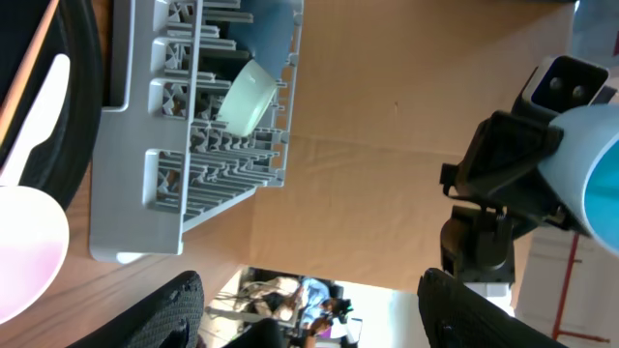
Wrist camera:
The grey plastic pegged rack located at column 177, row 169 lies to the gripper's left.
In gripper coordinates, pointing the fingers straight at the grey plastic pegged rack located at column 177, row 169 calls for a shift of 5.6 in to the left and 2.7 in down.
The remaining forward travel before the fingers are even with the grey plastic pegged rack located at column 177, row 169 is 9.0 in.
